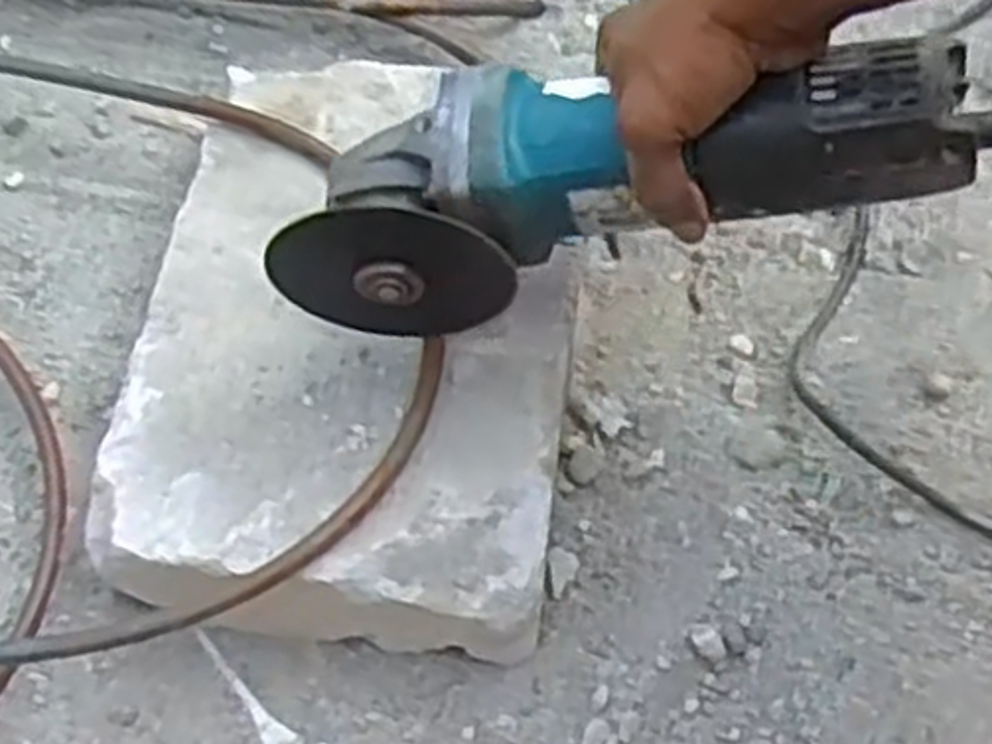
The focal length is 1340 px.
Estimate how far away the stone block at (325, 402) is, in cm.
64.6
